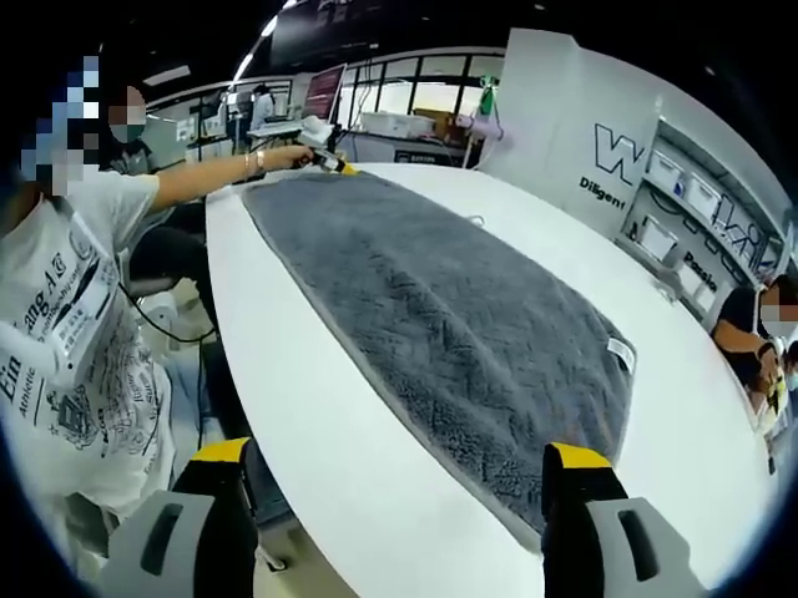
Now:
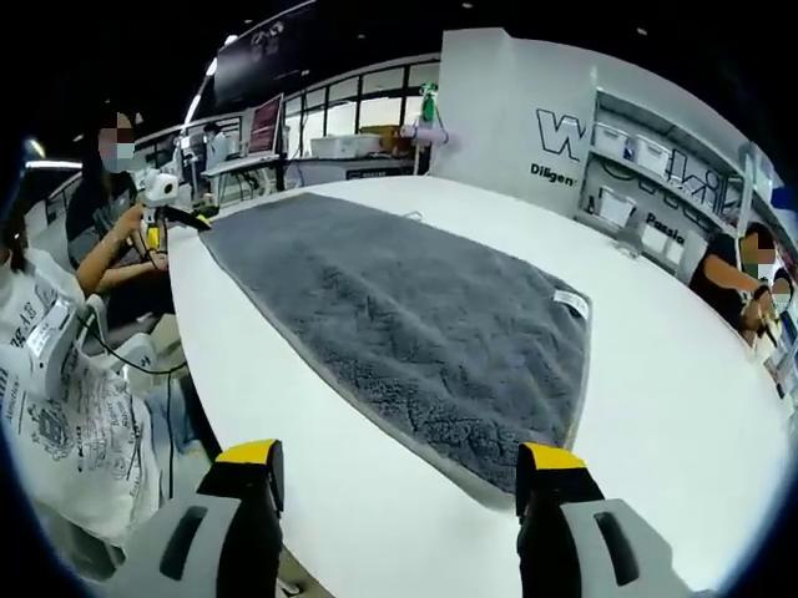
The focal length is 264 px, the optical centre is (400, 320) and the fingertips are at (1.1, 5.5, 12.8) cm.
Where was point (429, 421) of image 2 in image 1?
[500, 475]
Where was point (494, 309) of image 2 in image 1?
[557, 351]
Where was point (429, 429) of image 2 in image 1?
[498, 481]
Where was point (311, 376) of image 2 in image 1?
[379, 407]
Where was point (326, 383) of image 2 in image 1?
[398, 419]
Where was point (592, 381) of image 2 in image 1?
[627, 441]
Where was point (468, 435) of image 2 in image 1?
[530, 490]
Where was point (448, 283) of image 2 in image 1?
[516, 313]
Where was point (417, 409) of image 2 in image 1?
[491, 462]
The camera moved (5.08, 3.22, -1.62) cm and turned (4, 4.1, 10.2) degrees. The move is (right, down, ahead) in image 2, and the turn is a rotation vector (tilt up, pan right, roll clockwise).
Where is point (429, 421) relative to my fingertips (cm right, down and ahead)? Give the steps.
In image 1: (500, 475)
Lens distortion: too large to triangulate
Depth by eye ≈ 15.1 cm
Right of the camera ≈ 1.8 cm
Down from the camera ≈ 6.1 cm
From the fingertips = (right, down, depth) − fingertips = (1.8, 6.1, 15.1) − (1.1, 5.5, 12.8) = (0.7, 0.6, 2.3) cm
Would closing now pinch that exact spot? no
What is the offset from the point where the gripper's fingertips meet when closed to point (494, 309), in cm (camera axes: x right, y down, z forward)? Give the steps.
In image 1: (557, 351)
Lens distortion: too large to triangulate
Depth by eye ≈ 25.5 cm
Right of the camera ≈ 9.6 cm
Down from the camera ≈ -1.1 cm
From the fingertips = (right, down, depth) − fingertips = (9.6, -1.1, 25.5) − (1.1, 5.5, 12.8) = (8.5, -6.6, 12.7) cm
Would closing now pinch that exact spot? no
